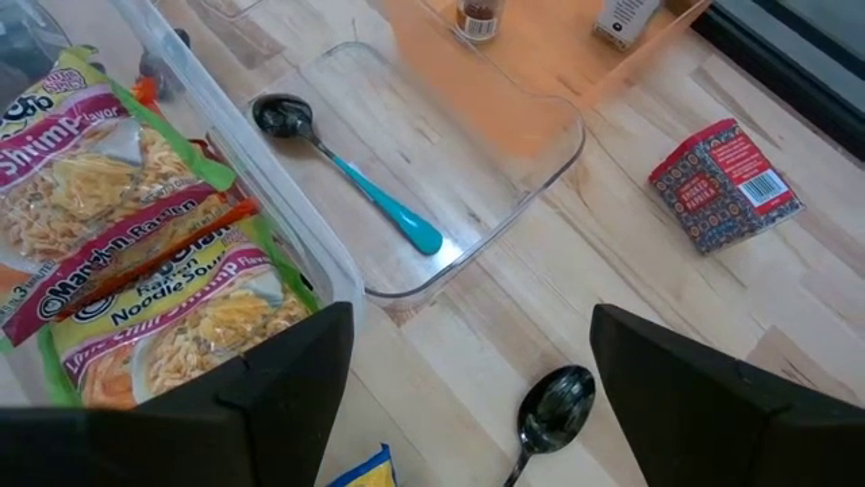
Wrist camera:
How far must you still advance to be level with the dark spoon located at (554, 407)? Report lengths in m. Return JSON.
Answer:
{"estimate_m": 0.134}
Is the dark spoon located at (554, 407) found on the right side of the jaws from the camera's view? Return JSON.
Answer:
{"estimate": true}
